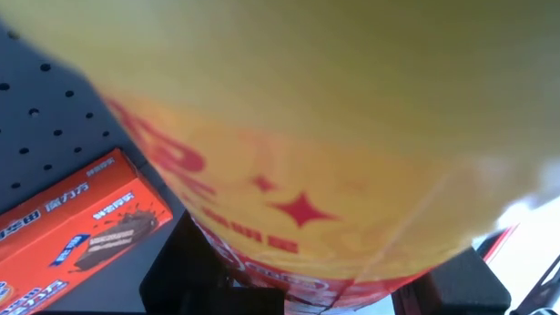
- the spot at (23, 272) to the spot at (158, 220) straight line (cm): 11
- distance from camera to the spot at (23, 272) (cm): 22
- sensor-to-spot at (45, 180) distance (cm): 23
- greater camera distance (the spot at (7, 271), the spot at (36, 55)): spot at (7, 271)
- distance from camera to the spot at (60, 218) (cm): 22
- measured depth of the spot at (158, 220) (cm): 31
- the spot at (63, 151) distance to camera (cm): 23
